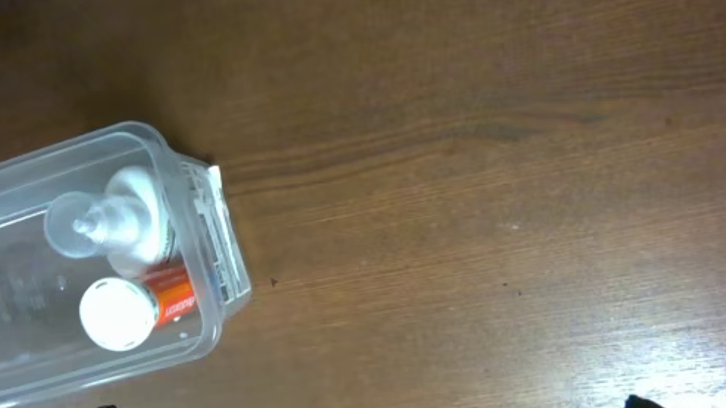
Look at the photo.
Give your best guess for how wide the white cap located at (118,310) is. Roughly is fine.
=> 0.03 meters
